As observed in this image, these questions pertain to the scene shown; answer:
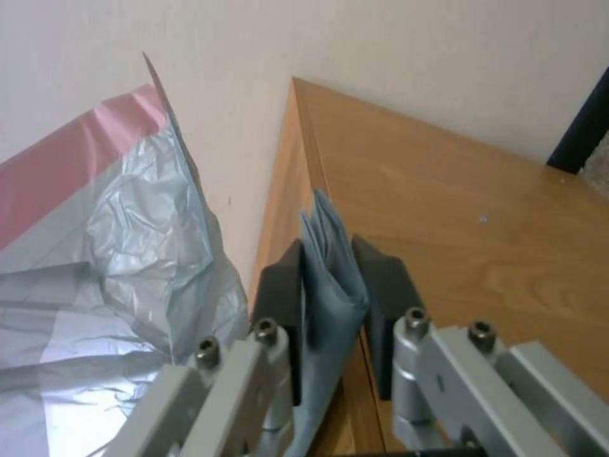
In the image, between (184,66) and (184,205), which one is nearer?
(184,205)

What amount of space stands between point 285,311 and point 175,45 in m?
0.315

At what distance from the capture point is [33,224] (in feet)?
0.514

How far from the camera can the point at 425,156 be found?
12.71 inches

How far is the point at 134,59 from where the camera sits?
33.0 centimetres

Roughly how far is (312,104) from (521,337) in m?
0.238

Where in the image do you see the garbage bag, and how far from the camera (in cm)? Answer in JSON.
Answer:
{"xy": [127, 254], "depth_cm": 17.5}

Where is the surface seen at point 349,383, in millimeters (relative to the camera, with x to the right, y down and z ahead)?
(19, 51, 137)

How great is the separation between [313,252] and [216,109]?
0.942ft

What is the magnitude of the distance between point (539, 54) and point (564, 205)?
0.488 ft

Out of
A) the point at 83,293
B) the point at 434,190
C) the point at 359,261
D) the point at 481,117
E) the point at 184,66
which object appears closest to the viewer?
the point at 359,261

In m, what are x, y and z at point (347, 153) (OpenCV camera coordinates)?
(0.038, -0.051, 0.277)

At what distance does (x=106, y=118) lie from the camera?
18.2cm

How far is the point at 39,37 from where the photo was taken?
309 mm

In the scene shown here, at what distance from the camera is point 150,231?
17.7 centimetres

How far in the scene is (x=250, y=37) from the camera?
1.099ft

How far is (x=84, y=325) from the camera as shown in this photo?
16.3 centimetres

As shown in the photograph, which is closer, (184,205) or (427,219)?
(184,205)
